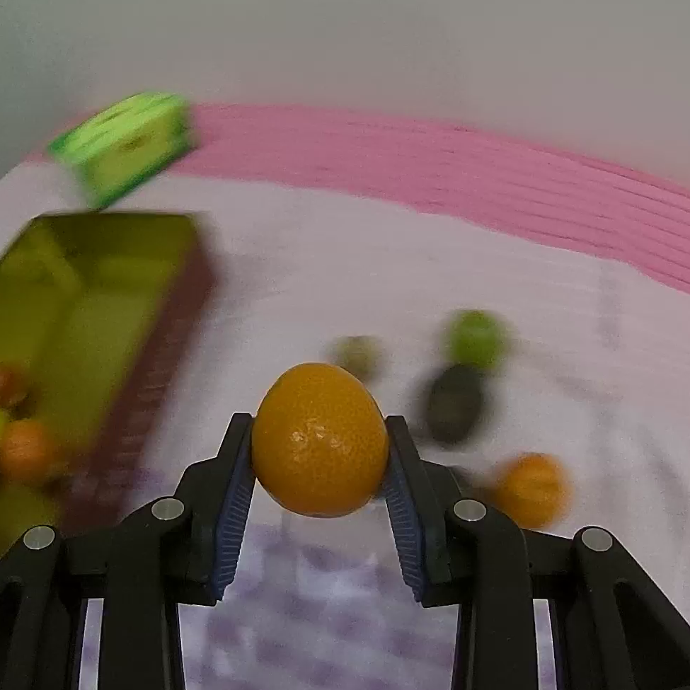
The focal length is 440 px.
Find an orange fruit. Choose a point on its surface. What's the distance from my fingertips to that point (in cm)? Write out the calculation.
Where the fingertips would meet: at (318, 431), depth ~ 12.9 cm
Orange fruit: at (320, 439), depth ~ 9.6 cm
Ahead = object depth - fingertip depth = 9.6 - 12.9 = -3.3 cm
Right of the fingertips ~ 0.0 cm
Down from the fingertips ~ -0.7 cm
Total distance = sqrt(ahead**2 + right**2 + down**2) = sqrt((-3.3)**2 + 0.0**2 + (-0.7)**2) = 3.4 cm
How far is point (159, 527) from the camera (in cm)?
7.1
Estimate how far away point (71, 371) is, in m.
0.26
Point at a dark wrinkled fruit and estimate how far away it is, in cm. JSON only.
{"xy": [453, 404], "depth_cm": 19.7}
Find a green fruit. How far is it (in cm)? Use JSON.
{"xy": [477, 337], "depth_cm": 21.3}
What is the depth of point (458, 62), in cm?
34.5
